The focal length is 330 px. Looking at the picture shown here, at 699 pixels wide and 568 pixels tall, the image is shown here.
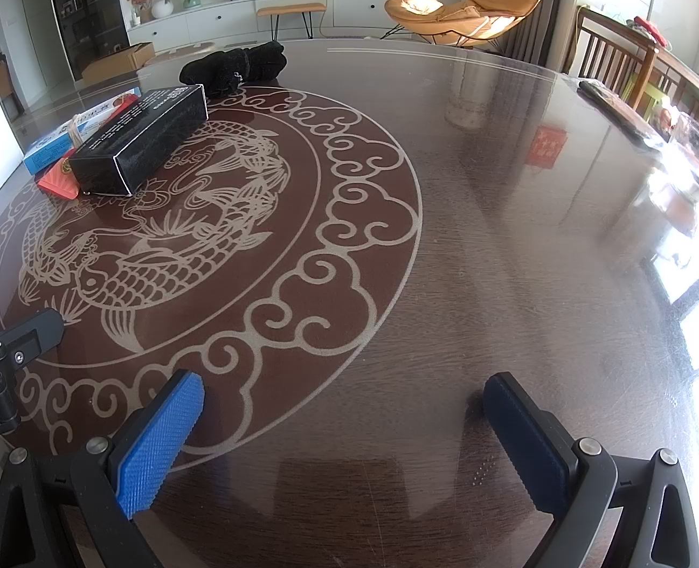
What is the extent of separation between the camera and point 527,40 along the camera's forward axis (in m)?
1.59

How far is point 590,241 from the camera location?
0.15 m

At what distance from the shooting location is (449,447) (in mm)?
98

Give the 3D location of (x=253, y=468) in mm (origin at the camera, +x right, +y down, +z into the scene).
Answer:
(-31, 60, 92)

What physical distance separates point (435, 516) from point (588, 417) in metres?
0.07

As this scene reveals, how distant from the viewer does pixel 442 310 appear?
0.13m

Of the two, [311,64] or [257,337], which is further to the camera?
[311,64]

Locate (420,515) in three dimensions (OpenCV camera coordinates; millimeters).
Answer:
(23, 73, 84)

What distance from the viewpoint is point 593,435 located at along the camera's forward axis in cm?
9.5

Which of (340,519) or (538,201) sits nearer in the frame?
(340,519)

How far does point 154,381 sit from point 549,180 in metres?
0.25

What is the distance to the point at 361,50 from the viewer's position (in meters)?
0.33

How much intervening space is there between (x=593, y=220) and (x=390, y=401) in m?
0.17

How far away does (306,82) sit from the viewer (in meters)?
0.26

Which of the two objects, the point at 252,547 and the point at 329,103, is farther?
the point at 329,103

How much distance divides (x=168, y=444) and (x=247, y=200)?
124 millimetres

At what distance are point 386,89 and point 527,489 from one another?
11.52 inches

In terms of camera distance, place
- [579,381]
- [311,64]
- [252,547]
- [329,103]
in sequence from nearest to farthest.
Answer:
[252,547] → [579,381] → [329,103] → [311,64]

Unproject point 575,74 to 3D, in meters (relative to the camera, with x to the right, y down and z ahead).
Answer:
(1.482, -1.343, 1.441)

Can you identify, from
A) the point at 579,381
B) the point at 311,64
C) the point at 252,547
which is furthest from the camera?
the point at 311,64

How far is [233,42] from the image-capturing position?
6.546 feet

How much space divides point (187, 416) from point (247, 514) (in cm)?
3.8

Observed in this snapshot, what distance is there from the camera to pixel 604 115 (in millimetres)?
297
